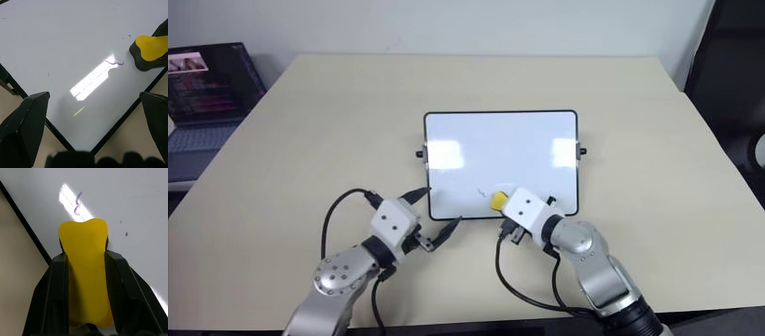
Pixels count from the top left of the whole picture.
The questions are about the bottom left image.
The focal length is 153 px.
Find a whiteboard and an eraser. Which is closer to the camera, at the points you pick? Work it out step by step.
Whiteboard: at (135, 197), depth ≈ 12.1 cm
Eraser: at (86, 266), depth ≈ 9.4 cm
Depths: 9.4 < 12.1
Answer: eraser
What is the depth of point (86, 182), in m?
0.13
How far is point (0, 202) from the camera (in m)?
0.15
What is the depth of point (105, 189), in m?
0.13
